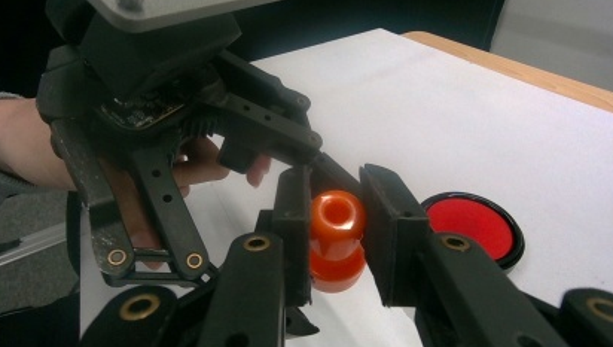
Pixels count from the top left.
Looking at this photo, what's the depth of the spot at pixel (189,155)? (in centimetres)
Somewhere near 18 centimetres.

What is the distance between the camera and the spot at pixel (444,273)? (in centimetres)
I'd say 6 centimetres.

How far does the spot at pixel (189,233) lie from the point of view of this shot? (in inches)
Approximately 4 inches.

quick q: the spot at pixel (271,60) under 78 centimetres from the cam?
yes

